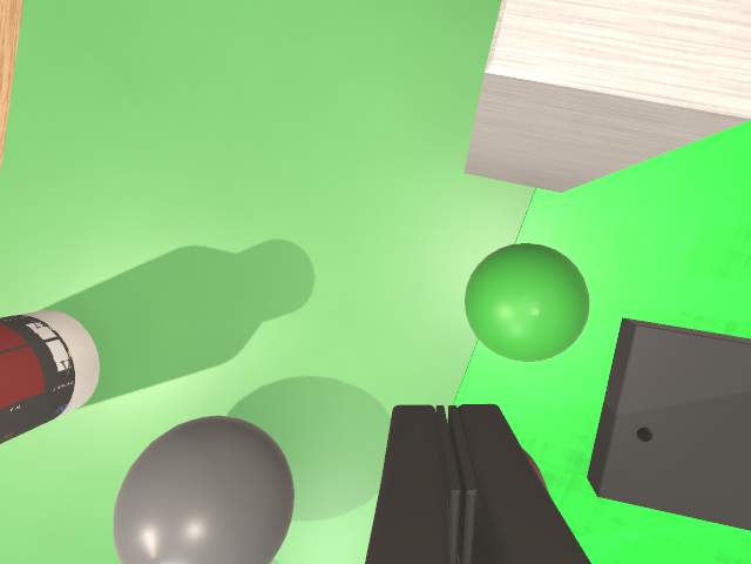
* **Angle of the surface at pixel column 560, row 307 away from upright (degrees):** 67 deg
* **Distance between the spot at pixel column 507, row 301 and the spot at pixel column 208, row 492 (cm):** 12.1 centimeters
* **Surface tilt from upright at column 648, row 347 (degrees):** 90 deg
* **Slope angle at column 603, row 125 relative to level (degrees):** 90 deg
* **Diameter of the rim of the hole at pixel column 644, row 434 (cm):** 0.6 centimeters
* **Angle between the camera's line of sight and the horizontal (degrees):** 79 deg
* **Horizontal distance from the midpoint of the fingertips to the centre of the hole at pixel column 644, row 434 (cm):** 8.1 centimeters
